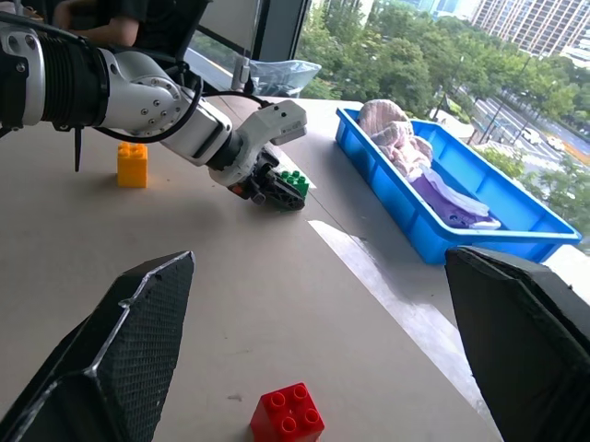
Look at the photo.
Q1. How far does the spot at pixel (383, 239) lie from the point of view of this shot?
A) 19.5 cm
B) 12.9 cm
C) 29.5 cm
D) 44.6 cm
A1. D

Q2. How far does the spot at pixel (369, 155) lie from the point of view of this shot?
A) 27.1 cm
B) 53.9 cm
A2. B

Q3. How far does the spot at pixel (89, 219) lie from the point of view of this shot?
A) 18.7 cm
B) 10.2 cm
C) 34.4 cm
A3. C

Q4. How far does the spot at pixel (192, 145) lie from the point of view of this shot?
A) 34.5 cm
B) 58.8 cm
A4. A

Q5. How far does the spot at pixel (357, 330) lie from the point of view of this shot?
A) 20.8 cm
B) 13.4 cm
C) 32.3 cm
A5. C

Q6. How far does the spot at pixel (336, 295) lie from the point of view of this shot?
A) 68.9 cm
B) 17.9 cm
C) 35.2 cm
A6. C

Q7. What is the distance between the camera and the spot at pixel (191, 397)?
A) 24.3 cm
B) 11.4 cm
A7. A

